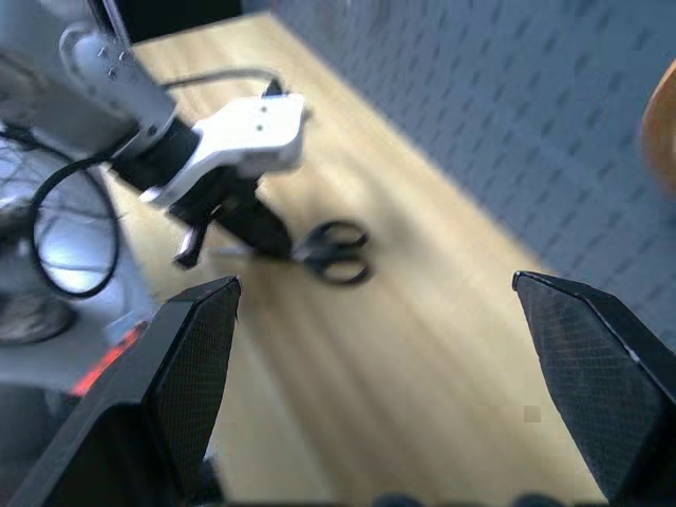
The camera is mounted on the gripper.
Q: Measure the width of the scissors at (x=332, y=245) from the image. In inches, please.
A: The breadth of the scissors at (x=332, y=245) is about 2 inches.
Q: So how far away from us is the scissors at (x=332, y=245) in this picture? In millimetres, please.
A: The scissors at (x=332, y=245) lies at roughly 349 millimetres from the camera.
